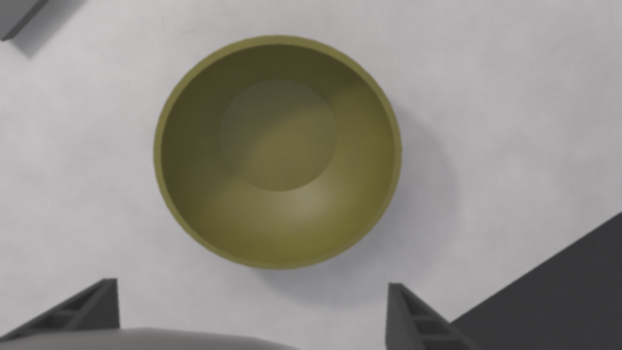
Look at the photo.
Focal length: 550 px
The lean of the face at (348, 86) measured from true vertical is 39 deg.
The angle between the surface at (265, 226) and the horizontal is 51 deg.
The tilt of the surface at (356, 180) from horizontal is 49 deg.
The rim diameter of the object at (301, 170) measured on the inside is 11.8 cm.
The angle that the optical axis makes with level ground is 68 deg.
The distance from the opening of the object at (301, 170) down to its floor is 4.1 cm.
